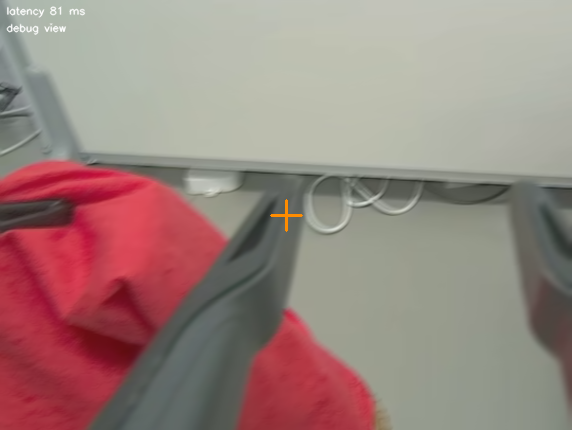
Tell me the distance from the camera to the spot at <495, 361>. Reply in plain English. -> Roughly 62.1 centimeters.
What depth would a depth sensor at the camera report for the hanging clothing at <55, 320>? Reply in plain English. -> That's 18.7 centimeters.
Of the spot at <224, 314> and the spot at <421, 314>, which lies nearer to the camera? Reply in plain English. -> The spot at <224, 314>.
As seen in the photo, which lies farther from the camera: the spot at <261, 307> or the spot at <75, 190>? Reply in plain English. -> The spot at <75, 190> is further.
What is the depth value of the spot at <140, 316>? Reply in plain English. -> Somewhere near 16.9 centimeters.
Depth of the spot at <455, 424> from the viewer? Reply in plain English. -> 57.6 centimeters from the camera.
